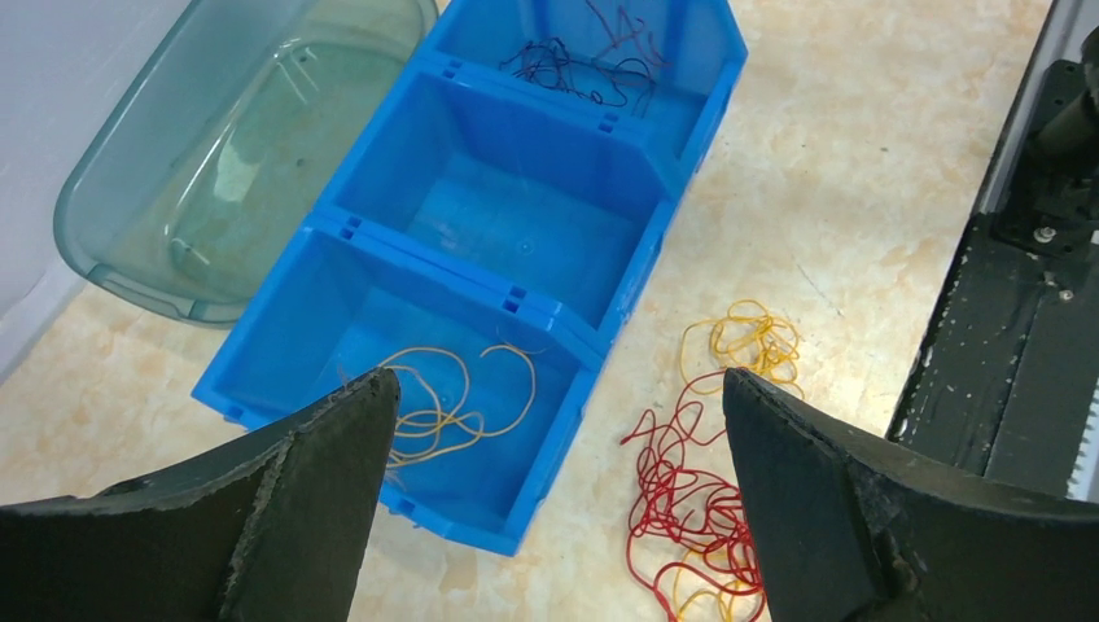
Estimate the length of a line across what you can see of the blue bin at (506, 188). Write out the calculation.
Physical span ≈ 24.0 cm
Opposite edges: (374, 123), (652, 263)
Span in pixels = √((652 − 374)² + (263 − 123)²) = 311 px
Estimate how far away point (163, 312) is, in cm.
43.6
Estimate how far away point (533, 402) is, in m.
0.46
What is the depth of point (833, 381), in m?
0.45
